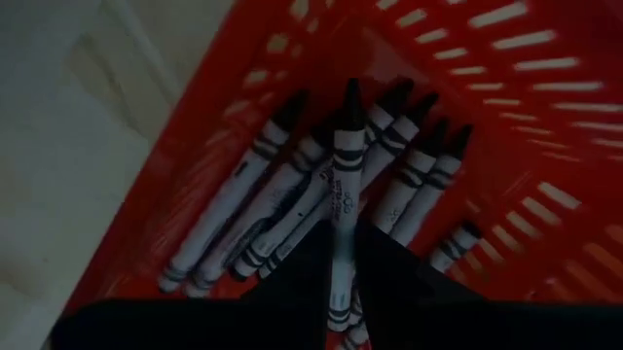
| the red basket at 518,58 side-to-side offset from the gripper axis | 0.03 m to the right |
| end effector lateral offset to the grey-white paper-wrapped crayon at 384,111 | 0.01 m to the right |
| wrist image vertical delta from the gripper's centerline to the red basket | 0.06 m up |
| up/down move to align with the grey-white paper-wrapped crayon at 384,111 (tool frame) | 0.04 m up |
